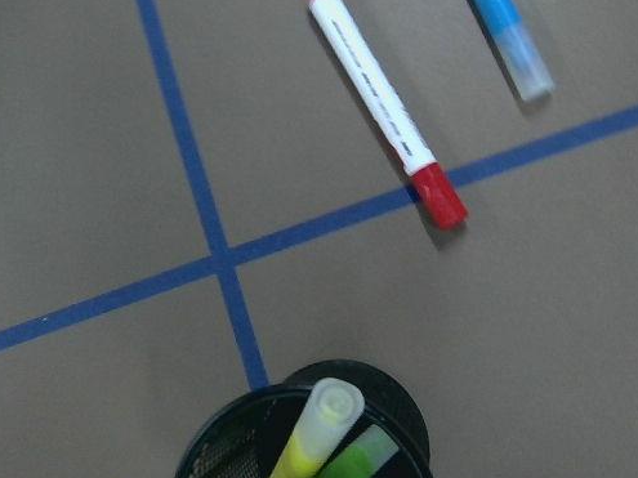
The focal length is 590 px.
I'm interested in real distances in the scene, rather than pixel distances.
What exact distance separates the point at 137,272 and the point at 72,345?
52 millimetres

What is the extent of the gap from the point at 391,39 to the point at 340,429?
21.2 cm

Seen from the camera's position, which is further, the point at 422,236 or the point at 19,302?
the point at 19,302

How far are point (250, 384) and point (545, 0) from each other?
238 mm

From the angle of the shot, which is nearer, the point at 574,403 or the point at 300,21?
the point at 574,403

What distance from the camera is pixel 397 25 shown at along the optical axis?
0.298m

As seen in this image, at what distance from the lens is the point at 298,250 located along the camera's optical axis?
0.297m

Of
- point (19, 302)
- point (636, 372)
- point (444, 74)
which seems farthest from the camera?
point (19, 302)

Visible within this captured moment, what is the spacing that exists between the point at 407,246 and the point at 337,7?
0.124m

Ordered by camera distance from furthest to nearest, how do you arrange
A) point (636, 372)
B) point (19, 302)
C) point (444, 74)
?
point (19, 302) > point (444, 74) > point (636, 372)

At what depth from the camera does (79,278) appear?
1.037 feet

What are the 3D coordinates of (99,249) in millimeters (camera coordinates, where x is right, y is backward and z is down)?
(-116, -315, 5)

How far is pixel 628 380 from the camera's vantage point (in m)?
0.268

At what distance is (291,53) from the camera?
12.05 inches

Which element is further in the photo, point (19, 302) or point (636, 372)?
point (19, 302)

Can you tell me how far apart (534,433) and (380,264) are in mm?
103

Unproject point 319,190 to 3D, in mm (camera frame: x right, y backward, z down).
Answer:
(0, -298, -25)

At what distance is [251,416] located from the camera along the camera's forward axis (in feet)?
0.720

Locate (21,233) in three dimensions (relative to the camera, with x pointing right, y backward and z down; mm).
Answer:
(-163, -324, -3)

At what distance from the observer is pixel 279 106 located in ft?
1.000

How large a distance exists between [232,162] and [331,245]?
0.222 ft

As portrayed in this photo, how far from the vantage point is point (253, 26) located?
0.311m

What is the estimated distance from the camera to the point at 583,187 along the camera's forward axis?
27.7 centimetres
